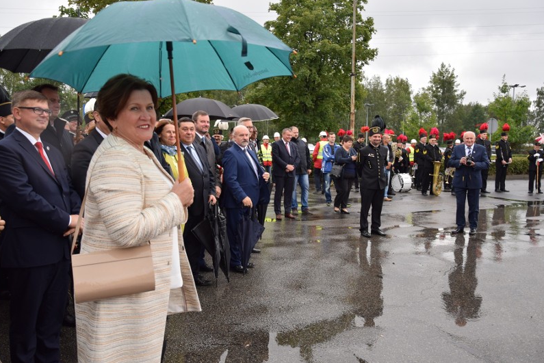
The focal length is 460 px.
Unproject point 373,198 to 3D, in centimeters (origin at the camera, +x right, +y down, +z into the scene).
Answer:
(202, 34, 915)

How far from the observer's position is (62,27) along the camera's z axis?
4.40m

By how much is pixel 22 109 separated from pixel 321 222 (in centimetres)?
805

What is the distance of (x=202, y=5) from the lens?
2528 millimetres

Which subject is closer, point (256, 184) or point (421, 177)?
point (256, 184)

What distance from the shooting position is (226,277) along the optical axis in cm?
589

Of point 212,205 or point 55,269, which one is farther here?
point 212,205

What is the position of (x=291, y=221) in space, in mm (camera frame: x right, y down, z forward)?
(464, 943, 10773)

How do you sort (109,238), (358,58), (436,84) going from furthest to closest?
(436,84) → (358,58) → (109,238)

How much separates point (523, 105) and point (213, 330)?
40.1m

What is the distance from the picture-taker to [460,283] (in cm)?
606

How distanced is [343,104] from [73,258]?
31773mm

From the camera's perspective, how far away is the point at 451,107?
255 feet

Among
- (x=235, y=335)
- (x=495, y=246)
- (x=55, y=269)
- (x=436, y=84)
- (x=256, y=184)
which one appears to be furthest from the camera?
(x=436, y=84)

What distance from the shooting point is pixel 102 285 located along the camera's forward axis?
2188mm

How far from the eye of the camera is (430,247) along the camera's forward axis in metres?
8.13

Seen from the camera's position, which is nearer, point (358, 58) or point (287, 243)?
point (287, 243)

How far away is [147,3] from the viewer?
2464 mm

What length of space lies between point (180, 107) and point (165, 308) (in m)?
7.28

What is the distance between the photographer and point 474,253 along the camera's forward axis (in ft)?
25.2

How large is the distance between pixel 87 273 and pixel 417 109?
61621 millimetres

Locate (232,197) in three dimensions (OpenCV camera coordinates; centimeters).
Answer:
(-56, 22, 657)

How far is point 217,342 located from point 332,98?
28486 millimetres
